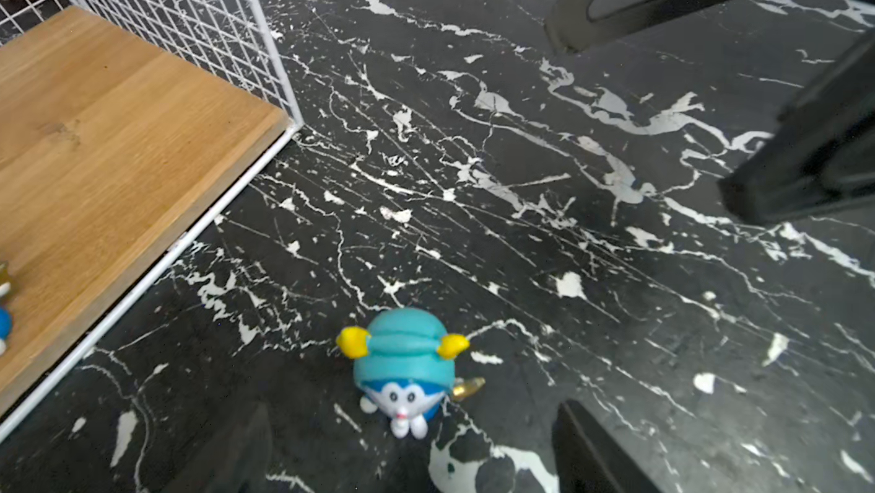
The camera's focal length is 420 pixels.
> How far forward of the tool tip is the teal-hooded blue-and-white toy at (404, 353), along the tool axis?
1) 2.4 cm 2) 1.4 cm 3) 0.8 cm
1)
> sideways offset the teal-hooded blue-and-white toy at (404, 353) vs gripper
0.3 cm to the left
